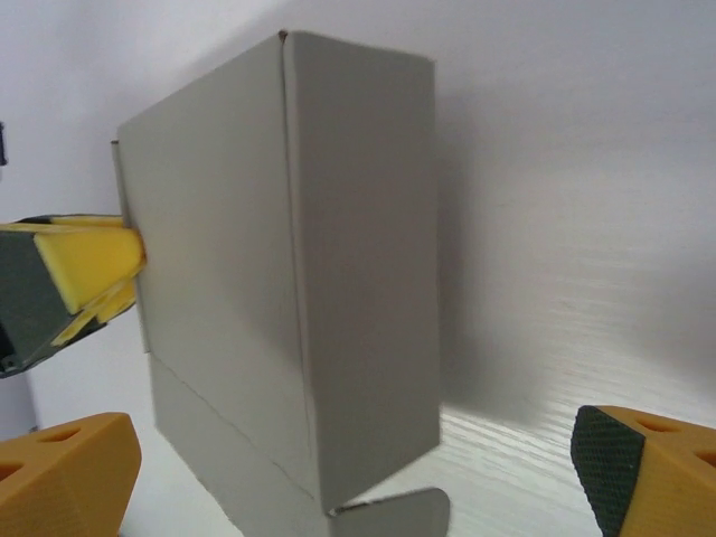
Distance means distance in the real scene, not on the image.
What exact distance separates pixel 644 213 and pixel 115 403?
1.301 feet

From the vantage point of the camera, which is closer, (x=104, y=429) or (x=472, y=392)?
(x=104, y=429)

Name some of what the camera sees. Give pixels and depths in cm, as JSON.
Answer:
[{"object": "box", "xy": [291, 258], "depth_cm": 8.7}]

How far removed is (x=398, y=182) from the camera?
97 mm

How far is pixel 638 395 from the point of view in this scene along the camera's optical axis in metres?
0.106

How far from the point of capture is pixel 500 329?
4.97 inches

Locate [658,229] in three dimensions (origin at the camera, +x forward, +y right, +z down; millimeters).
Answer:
(97, 67, -8)

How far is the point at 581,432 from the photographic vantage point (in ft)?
0.306

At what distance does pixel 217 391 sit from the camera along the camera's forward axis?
0.133 meters

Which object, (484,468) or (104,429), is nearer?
(104,429)

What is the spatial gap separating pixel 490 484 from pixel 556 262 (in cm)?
7.5

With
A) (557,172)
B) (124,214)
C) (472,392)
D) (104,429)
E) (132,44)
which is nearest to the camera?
(104,429)

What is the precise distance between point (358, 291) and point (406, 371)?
2.5 cm

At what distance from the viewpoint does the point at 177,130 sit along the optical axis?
4.90 inches

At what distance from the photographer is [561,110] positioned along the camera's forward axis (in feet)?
0.347

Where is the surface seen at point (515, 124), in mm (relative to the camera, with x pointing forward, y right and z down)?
(113, 40, -37)

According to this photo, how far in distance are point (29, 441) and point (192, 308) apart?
6.5cm

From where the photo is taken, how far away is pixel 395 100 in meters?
0.094
